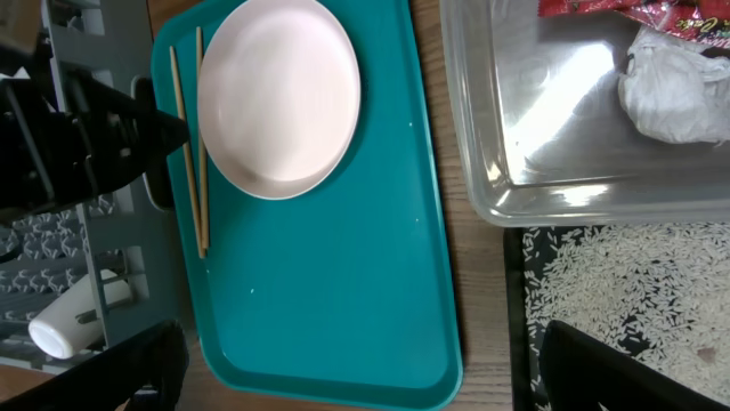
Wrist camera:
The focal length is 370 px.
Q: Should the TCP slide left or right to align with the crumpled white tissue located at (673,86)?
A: right
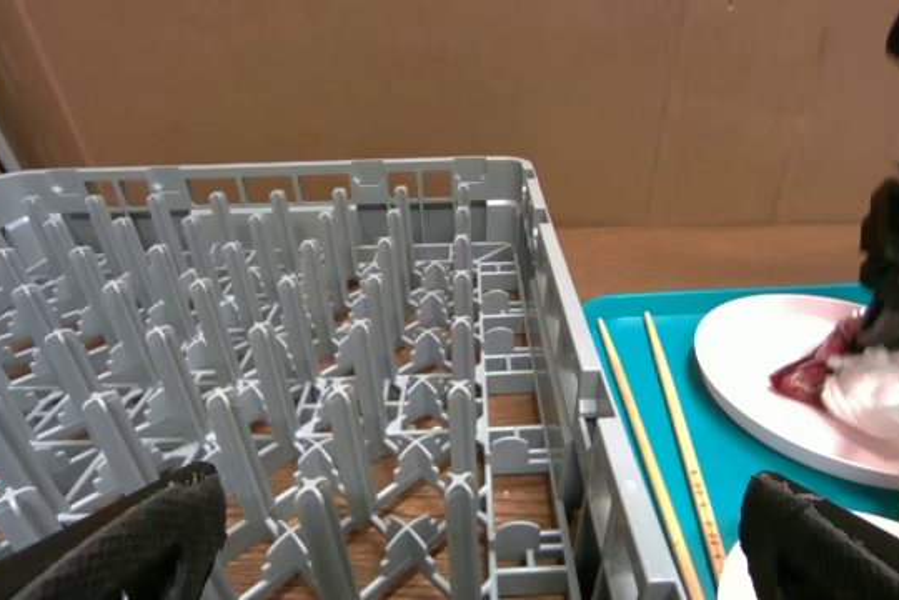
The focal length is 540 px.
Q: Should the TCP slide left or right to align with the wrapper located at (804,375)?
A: right
